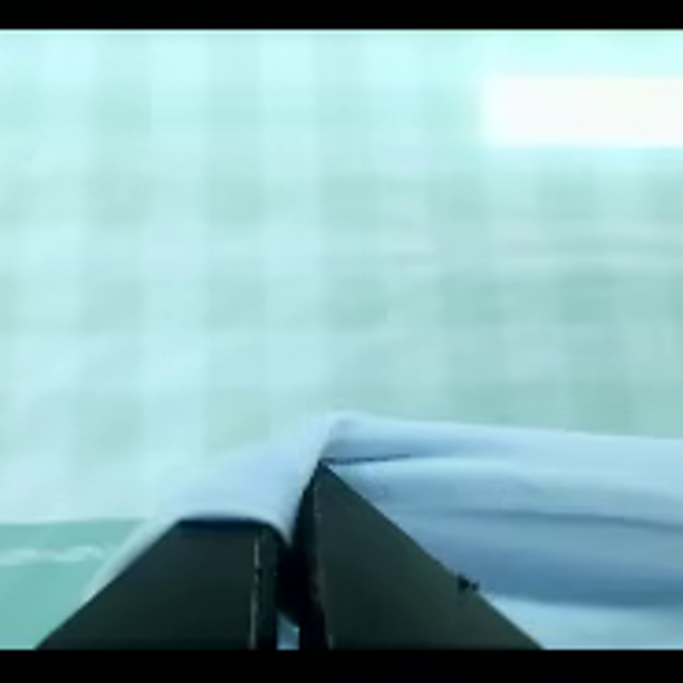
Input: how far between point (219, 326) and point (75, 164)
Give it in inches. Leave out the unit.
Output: 5.9
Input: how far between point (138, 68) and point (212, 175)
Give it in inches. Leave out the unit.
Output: 3.9
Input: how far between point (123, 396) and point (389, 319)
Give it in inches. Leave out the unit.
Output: 6.9
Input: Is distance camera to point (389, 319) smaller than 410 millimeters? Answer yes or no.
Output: No
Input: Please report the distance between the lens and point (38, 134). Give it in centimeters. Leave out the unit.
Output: 58.7
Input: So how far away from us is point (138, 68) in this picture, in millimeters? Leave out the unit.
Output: 615
